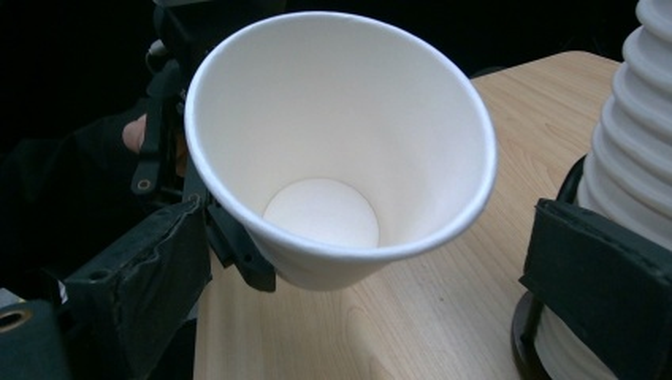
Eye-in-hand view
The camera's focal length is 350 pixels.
1. Length of the straight line joining pixel (x=579, y=149) and pixel (x=360, y=306) in millimetres? No need to be exact.
290 millimeters
2. Can you tell me which is farther away, pixel (x=143, y=284) or pixel (x=273, y=349)?
pixel (x=273, y=349)
3. Camera-wise, pixel (x=607, y=315) or pixel (x=360, y=306), which is closer?
pixel (x=607, y=315)
4. Please tell me whether pixel (x=214, y=319) or pixel (x=579, y=149) is farther from the camera.
pixel (x=579, y=149)
5. What is the true 3D distance from pixel (x=137, y=279) to pixel (x=214, y=319) in millimetres? No need to be exact.
245 millimeters
6. What's the as-the-crow-flies distance from pixel (x=273, y=349) to pixel (x=607, y=315) in millimetres? No need to be exact.
231 millimeters
7. Tell me the distance from the viewpoint to pixel (x=137, y=279). (in millimetres) No need to be exact.
61 millimeters
